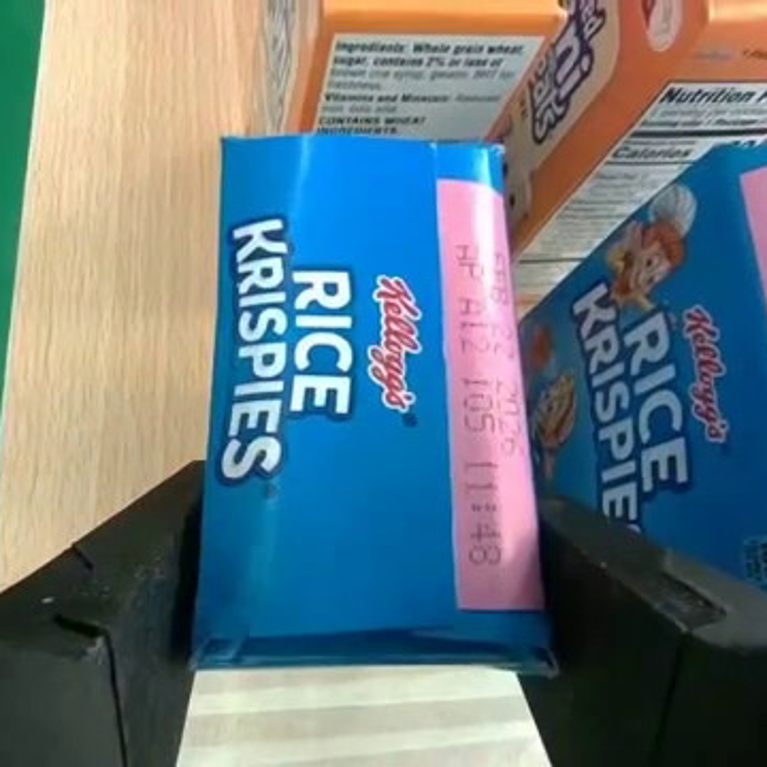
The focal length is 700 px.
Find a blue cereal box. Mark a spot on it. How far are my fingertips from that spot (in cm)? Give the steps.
Where the fingertips would meet: pixel (363, 498), depth ≈ 10.9 cm
Blue cereal box: pixel (369, 512), depth ≈ 8.0 cm
Ahead = object depth - fingertip depth = 8.0 - 10.9 = -2.9 cm
Right of the fingertips ≈ -0.2 cm
Down from the fingertips ≈ -0.3 cm
Straight-line distance = √(ahead² + right² + down²) = √((-2.9)² + (-0.2)² + (-0.3)²) = 2.9 cm
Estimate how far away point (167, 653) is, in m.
0.075
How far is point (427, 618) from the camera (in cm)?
7.7
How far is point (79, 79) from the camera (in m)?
0.242
